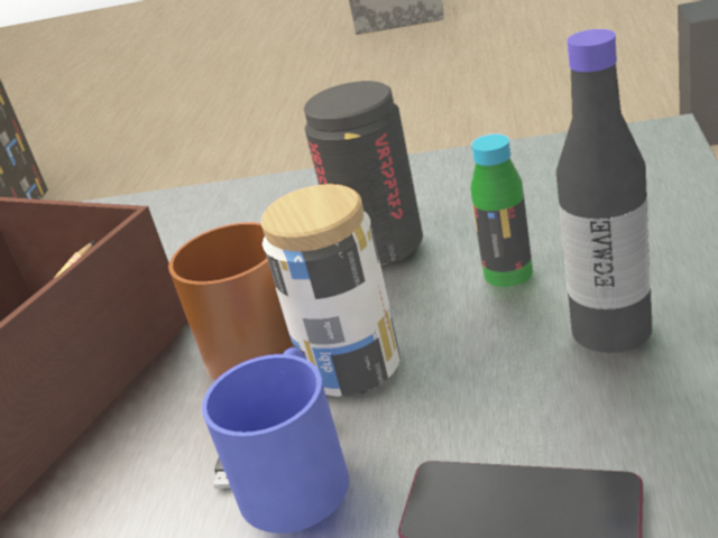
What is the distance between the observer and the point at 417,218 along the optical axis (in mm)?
837

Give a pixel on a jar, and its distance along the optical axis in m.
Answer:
(367, 160), 0.774 m

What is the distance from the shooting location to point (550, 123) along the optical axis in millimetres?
2687

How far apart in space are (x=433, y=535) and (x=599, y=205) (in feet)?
0.791

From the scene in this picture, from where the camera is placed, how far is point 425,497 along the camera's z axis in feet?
1.879

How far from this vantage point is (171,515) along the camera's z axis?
2.025ft

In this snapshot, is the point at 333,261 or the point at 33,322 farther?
the point at 33,322

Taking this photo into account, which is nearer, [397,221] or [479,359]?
[479,359]

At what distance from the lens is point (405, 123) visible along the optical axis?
9.540ft

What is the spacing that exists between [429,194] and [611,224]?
346 mm

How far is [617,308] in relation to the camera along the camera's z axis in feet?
2.118

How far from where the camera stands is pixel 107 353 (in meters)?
0.734

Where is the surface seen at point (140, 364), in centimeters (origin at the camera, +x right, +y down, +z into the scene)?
(-18.6, 8.2, 77.0)

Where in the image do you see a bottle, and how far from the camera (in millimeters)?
(603, 205), 603 millimeters

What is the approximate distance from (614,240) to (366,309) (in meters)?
0.179

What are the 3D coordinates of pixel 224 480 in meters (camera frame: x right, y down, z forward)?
(-0.093, 0.146, 0.625)

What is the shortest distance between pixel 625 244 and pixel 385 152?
24.0cm

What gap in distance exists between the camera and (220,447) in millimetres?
560

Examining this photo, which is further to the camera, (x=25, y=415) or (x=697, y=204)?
(x=697, y=204)
